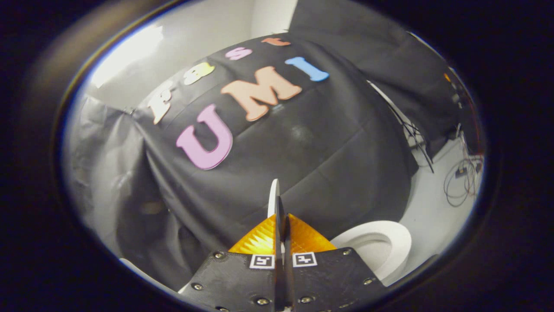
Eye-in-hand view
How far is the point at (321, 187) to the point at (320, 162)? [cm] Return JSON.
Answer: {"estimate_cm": 14.7}
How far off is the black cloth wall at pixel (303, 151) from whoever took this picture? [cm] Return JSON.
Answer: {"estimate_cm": 68.6}
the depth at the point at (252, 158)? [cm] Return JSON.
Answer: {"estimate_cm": 67.1}
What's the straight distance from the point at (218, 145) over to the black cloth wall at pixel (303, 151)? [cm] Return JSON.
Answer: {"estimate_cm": 42.3}
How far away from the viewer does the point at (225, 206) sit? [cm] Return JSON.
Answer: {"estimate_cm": 65.0}
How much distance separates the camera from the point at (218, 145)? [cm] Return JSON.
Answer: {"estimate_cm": 66.3}
